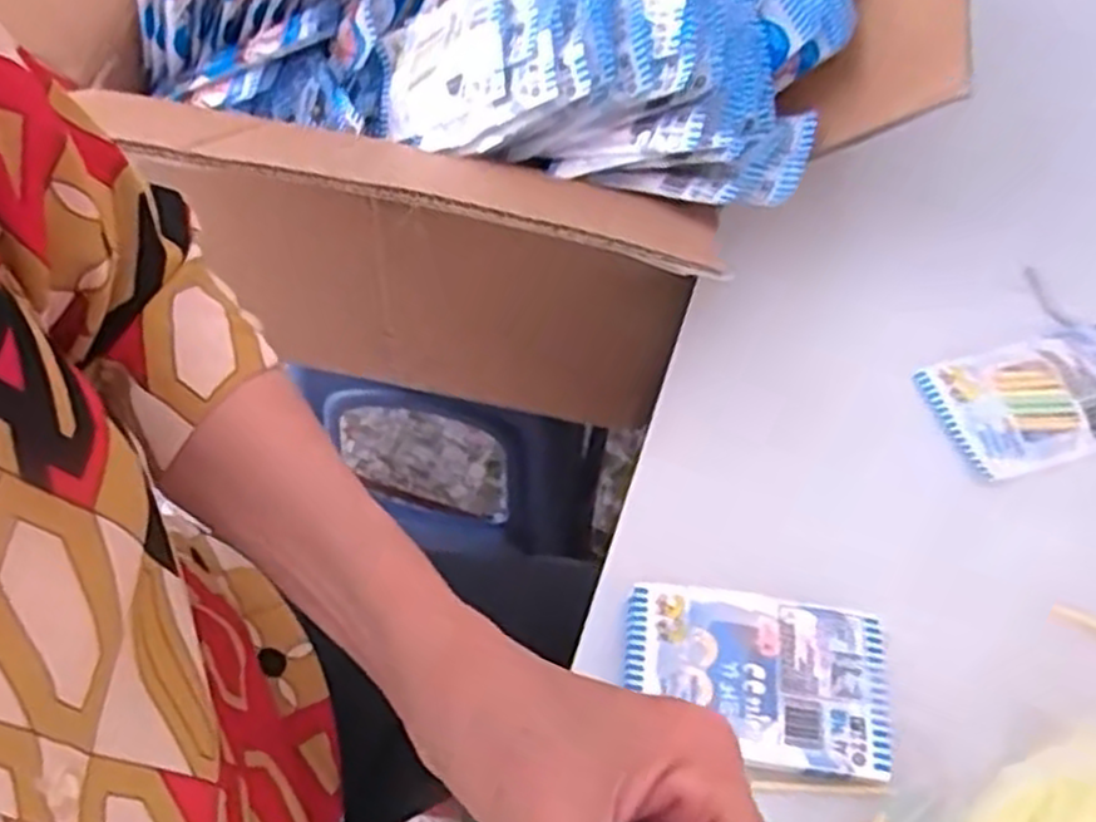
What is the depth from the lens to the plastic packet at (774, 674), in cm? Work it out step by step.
Edges: (621, 667), (890, 701)
Physical size across the line of sight ~ 11.3 cm
Size in the image = sqrt((890 - 621)**2 + (701 - 667)**2) = 271 px
Focal length ~ 940 px
Distance from the camera = focal length * physical size / size in the image = 940 * 11.3 / 271 = 39.2 cm
